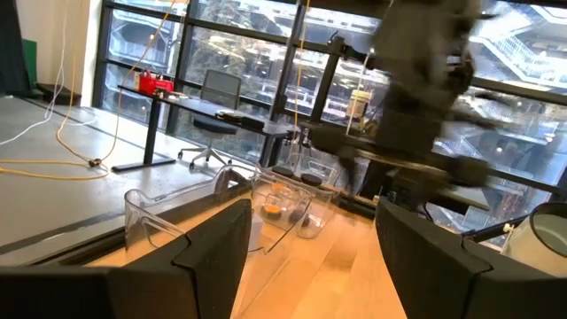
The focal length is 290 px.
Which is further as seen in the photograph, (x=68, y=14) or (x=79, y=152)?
(x=68, y=14)

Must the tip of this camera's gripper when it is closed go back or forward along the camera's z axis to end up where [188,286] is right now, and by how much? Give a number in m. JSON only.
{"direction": "back", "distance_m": 0.054}

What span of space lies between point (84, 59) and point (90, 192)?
3.184 m

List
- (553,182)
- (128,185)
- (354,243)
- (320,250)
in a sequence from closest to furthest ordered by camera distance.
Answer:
(320,250) → (354,243) → (128,185) → (553,182)

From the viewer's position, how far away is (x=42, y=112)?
390.1 centimetres

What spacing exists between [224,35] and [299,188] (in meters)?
3.685

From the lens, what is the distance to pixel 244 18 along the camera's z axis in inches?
143.57

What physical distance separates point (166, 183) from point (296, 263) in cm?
264.5

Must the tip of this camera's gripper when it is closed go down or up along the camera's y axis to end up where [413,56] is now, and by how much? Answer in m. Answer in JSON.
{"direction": "up", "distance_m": 0.108}

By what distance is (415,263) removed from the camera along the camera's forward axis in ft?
0.257

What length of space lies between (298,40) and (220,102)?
1.228m

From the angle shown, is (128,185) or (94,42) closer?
(128,185)

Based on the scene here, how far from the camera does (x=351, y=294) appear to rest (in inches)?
16.71

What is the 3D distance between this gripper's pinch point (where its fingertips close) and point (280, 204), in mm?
495

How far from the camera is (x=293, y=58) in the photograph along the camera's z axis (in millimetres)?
3549

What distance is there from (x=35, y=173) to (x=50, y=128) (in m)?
1.392

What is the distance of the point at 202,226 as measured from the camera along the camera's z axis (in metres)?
0.078

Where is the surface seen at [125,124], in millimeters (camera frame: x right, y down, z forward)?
(-2389, -562, 4230)

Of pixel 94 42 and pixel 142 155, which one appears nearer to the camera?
pixel 142 155

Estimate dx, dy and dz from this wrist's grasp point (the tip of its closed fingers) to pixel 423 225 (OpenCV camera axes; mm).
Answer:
(30, -1, -27)

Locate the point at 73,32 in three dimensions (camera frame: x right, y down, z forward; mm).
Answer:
(-3206, -1964, 4283)

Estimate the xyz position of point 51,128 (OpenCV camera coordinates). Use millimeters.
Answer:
(-2793, -398, 3378)

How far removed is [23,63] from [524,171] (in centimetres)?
651.7

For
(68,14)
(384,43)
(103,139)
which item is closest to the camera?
(384,43)

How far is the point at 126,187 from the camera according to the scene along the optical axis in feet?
8.242

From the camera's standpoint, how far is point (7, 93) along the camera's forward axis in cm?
402.6

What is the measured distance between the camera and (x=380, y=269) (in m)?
0.520
